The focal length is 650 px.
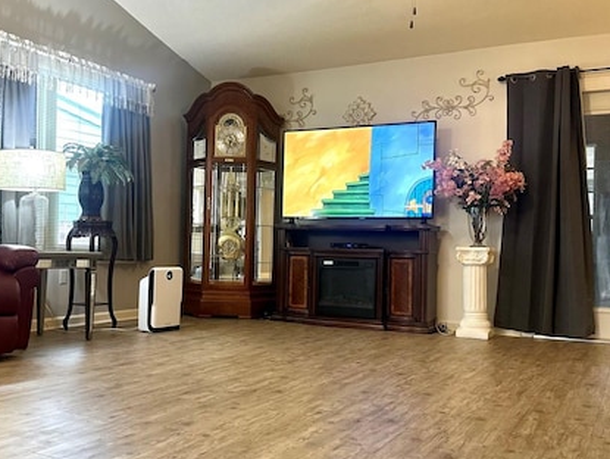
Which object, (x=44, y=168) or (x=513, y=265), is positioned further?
(x=513, y=265)

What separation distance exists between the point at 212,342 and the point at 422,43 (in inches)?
121

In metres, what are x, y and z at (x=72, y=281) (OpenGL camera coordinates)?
(-1.78, -0.40, -4.94)

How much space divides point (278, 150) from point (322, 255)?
124 centimetres

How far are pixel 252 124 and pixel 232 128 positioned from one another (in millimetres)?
193

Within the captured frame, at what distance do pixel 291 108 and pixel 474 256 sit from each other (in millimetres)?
2406

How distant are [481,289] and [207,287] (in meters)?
2.44

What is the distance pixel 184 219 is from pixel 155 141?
2.66 feet

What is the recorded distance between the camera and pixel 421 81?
5.81 metres

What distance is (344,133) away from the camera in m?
5.83

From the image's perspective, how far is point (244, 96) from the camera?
6028 millimetres

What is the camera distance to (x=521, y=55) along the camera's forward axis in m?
5.42

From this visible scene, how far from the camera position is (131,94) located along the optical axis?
18.5 feet

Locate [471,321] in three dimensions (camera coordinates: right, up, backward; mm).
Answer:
(1296, -718, -5143)

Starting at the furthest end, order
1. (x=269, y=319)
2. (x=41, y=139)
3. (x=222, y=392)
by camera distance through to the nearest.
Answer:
1. (x=269, y=319)
2. (x=41, y=139)
3. (x=222, y=392)

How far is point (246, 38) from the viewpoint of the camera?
587 cm

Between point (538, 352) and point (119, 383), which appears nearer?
point (119, 383)

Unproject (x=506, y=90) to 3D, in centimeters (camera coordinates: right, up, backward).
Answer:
(166, 114, -543)

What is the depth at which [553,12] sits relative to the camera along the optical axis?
4.94m

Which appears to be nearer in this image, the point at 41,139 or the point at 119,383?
the point at 119,383

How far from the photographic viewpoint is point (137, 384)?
10.0 ft

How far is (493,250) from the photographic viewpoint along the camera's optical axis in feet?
17.6

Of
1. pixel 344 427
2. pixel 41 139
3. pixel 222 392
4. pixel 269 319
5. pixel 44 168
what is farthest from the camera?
pixel 269 319
